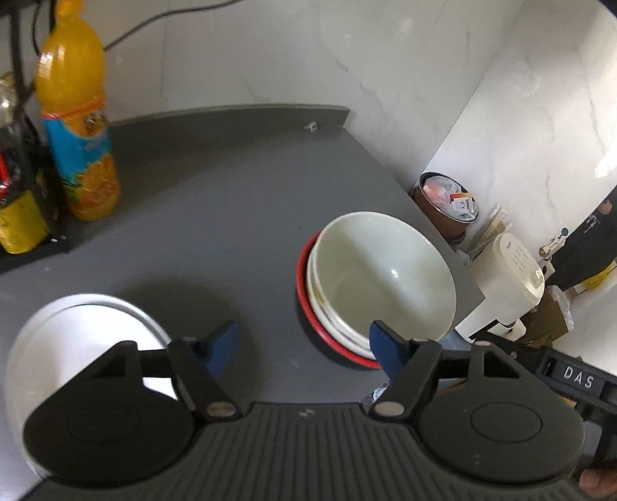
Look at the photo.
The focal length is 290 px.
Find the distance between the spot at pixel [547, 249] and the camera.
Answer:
About 0.689m
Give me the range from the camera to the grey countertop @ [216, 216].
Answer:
About 0.359m
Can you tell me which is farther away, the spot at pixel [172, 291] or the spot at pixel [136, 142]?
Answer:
The spot at pixel [136, 142]
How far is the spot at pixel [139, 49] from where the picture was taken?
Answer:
About 0.274m
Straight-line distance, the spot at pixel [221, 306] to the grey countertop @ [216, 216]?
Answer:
About 0.128m
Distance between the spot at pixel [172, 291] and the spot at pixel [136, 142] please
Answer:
About 0.282m
